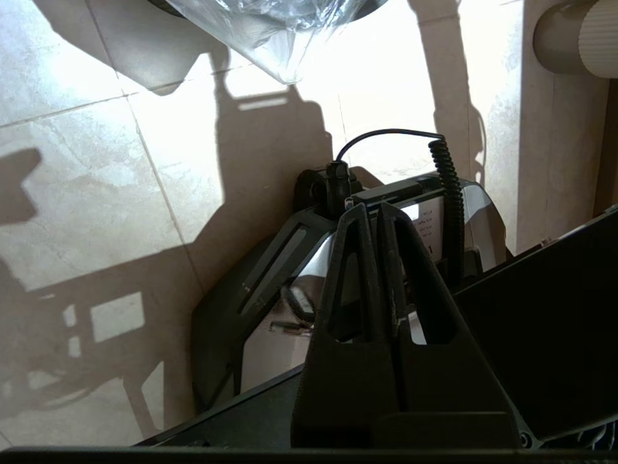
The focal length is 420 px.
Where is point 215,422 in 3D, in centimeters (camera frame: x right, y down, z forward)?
(-5.5, 11.4, 25.2)

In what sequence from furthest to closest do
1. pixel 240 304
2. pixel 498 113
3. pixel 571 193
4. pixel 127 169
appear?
pixel 571 193 → pixel 498 113 → pixel 127 169 → pixel 240 304

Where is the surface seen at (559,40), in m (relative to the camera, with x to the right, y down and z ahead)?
(0.512, -0.391, 0.824)

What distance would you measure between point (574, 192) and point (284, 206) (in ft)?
3.017

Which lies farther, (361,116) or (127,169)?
(361,116)

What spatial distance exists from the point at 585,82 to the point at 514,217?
382mm

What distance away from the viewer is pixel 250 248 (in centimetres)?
67.9

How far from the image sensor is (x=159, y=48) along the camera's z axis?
1.748 ft

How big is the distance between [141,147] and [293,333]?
32.6cm

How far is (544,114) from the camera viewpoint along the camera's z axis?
969 mm

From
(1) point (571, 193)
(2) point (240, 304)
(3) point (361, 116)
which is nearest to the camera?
(2) point (240, 304)

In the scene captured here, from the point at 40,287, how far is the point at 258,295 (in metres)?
0.296

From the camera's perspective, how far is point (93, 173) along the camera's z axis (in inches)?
21.16

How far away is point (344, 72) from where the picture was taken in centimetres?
67.2

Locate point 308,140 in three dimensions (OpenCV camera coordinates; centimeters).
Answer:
(0.0, -14.6, 67.5)

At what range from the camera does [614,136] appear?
1107 millimetres

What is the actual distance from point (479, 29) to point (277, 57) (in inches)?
24.95

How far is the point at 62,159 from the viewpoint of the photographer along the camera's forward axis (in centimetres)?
51.7

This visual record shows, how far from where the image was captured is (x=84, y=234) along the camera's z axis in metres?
0.553

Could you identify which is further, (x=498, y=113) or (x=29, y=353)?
(x=498, y=113)

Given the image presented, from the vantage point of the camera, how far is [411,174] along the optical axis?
0.810 m

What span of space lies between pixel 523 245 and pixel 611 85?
487 mm

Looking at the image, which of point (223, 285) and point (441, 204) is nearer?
point (441, 204)
